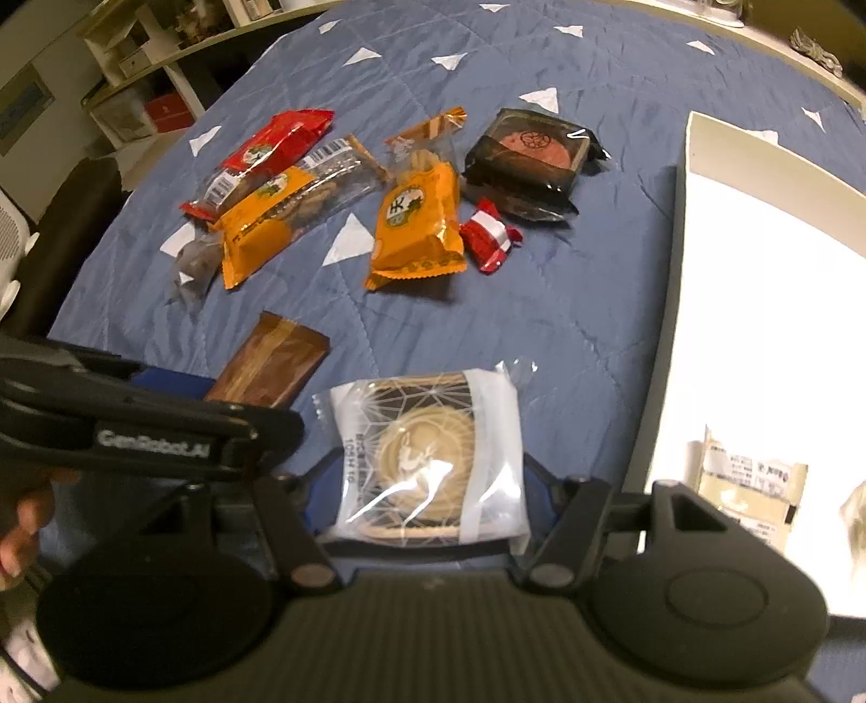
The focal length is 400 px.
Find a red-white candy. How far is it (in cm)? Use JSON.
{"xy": [490, 236], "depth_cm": 21.2}
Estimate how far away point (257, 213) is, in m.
0.229
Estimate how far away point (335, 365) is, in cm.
20.7
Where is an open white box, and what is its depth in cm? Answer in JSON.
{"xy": [683, 271], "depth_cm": 14.5}
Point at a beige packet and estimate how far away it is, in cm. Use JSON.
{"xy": [753, 487], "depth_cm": 13.4}
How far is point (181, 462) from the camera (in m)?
0.093
